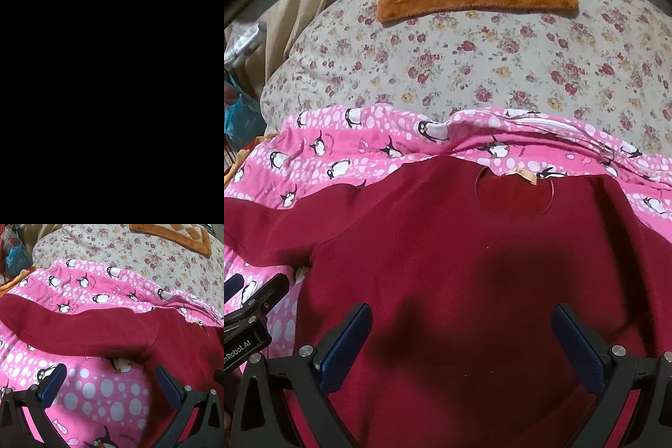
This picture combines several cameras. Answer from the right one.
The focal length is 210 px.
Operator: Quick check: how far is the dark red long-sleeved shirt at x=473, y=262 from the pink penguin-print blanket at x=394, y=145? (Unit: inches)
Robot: approx. 11.0 inches
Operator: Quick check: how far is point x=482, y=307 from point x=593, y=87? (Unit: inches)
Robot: approx. 15.3 inches
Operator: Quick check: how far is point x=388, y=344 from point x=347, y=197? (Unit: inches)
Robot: approx. 7.5 inches
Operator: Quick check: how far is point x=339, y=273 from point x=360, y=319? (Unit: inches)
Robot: approx. 3.5 inches
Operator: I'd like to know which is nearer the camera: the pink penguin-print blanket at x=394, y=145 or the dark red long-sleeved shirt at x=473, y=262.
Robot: the dark red long-sleeved shirt
